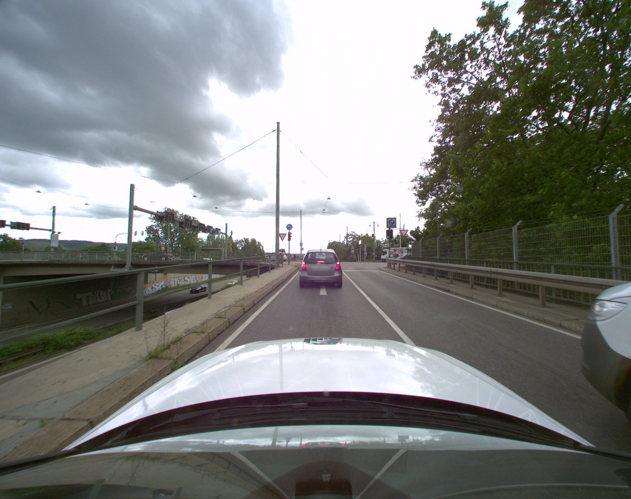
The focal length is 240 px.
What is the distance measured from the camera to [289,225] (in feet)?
74.3

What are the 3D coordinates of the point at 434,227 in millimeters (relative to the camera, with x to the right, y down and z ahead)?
(8373, -1446, 17234)

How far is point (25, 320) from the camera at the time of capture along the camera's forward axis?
26922 millimetres

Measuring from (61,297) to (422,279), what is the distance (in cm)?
4350

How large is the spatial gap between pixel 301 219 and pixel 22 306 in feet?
139

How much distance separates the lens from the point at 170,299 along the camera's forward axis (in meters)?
41.7

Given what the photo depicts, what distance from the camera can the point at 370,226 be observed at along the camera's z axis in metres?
36.5

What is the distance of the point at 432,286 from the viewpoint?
9.76 m

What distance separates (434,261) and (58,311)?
44.1m

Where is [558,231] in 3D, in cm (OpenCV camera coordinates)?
(627, -44, 620)

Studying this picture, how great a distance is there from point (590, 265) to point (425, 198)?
593 inches

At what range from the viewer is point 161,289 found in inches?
2029

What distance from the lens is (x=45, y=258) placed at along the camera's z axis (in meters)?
24.0

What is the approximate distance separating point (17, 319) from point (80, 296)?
23.5 ft

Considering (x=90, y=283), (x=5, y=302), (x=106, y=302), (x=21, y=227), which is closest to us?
(x=5, y=302)

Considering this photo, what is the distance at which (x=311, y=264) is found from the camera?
361 inches

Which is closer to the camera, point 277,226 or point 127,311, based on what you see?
point 277,226

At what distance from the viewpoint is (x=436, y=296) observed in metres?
7.69

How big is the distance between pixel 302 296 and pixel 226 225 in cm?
4550

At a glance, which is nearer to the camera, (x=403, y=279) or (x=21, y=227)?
(x=403, y=279)

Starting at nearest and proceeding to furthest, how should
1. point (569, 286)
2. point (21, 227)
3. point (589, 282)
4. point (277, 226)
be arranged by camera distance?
1. point (589, 282)
2. point (569, 286)
3. point (277, 226)
4. point (21, 227)

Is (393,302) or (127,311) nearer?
(393,302)

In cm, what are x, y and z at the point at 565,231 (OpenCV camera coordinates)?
(664, -45, 637)
